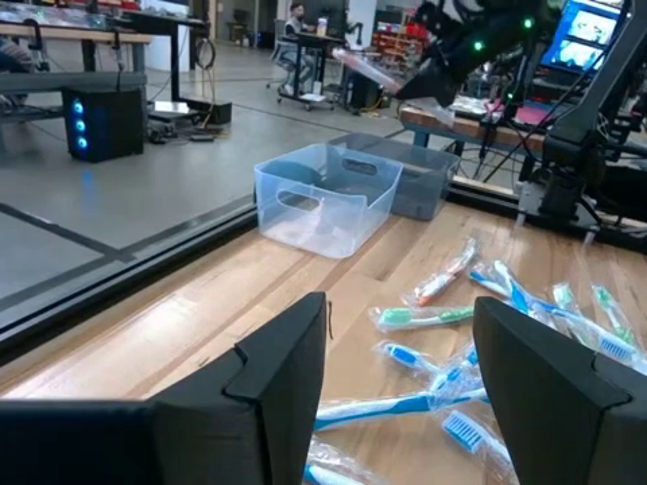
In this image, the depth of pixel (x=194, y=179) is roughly 3.223 m.
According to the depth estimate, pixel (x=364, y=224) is 0.512 m from the camera.
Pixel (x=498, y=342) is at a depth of 0.088 m.
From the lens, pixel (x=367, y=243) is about 0.560 m away.
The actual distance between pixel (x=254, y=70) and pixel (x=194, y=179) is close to 2.928 m.
